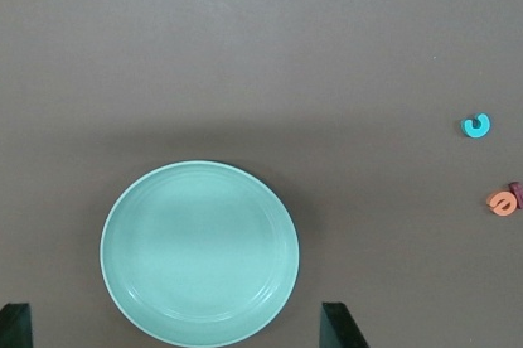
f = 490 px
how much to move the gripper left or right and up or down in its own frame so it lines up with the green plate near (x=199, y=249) 0.1 cm right / 9.1 cm down
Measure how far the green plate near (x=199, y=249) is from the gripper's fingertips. 34.6 cm
